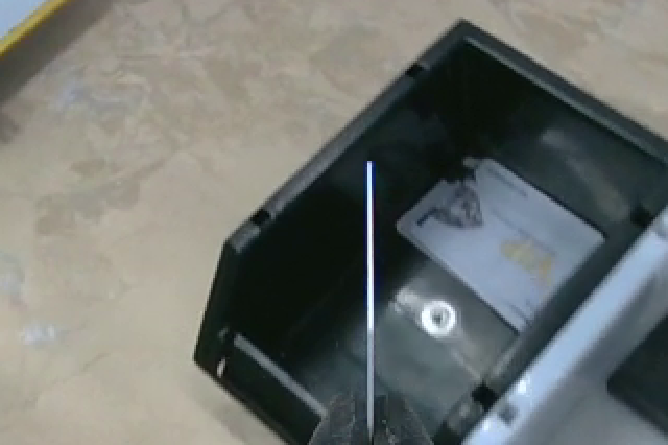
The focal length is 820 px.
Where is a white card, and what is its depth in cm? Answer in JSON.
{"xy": [491, 228], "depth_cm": 38.5}
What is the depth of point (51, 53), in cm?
47.6
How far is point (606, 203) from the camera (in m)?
0.354
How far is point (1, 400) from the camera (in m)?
0.390
